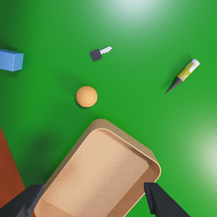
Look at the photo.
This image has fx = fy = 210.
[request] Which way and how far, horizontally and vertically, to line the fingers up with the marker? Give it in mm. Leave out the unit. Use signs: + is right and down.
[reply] (161, -44)
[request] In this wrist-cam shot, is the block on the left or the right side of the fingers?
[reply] left
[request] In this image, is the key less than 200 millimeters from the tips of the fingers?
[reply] No.
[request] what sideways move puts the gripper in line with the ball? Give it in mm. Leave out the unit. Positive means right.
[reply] -37
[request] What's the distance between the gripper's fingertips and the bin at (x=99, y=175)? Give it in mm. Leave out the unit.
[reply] 401
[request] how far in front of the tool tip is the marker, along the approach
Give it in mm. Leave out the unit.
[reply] 332
